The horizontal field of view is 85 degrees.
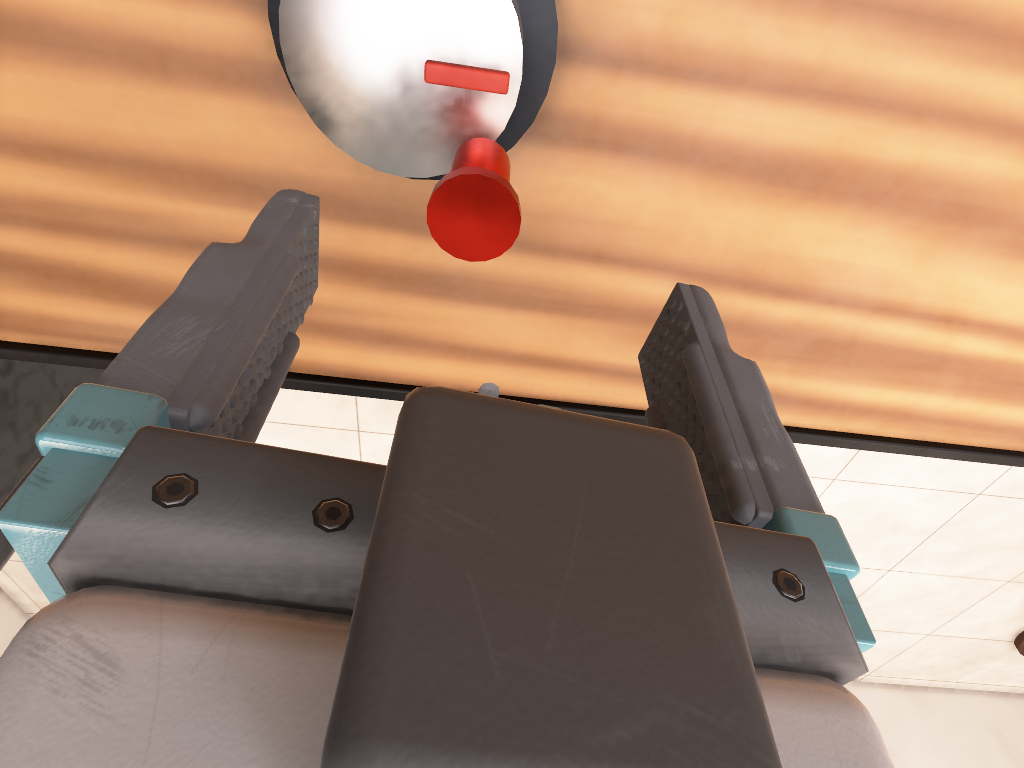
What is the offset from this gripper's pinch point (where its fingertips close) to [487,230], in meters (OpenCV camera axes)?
(-0.003, -0.018, 0.012)

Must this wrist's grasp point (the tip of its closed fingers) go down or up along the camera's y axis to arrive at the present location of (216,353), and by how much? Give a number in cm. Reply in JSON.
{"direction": "down", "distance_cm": 2.3}

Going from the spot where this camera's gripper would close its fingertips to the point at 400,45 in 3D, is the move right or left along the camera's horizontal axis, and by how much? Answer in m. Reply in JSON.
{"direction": "left", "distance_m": 0.029}

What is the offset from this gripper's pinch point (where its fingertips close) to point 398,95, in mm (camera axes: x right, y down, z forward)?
(-32, -64, 23)

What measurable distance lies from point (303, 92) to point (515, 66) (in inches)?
2.74

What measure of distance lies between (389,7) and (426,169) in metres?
0.050

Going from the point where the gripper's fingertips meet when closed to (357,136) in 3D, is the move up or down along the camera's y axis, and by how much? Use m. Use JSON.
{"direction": "up", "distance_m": 0.056}

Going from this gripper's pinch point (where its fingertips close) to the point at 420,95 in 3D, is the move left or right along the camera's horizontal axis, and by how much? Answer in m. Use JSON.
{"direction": "left", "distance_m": 0.025}

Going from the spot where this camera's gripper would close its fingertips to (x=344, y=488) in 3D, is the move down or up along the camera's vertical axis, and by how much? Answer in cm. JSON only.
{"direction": "down", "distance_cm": 4.1}

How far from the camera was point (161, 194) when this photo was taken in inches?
10.09

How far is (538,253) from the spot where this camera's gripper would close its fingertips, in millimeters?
124

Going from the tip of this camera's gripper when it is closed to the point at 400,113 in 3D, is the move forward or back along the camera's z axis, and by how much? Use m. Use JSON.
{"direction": "forward", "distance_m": 0.027}

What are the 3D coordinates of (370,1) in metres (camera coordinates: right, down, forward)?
(-0.041, -0.110, 0.162)

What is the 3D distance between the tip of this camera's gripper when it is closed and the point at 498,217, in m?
0.023

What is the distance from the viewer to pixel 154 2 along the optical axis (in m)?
0.206

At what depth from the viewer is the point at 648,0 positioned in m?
0.202

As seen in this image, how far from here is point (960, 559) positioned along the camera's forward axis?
6.912ft

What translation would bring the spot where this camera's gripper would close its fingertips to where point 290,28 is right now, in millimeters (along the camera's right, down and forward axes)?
(-63, -80, 16)

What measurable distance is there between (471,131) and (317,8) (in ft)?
0.183

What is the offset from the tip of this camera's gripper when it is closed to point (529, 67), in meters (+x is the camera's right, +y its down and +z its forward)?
(0.011, -0.085, 0.044)
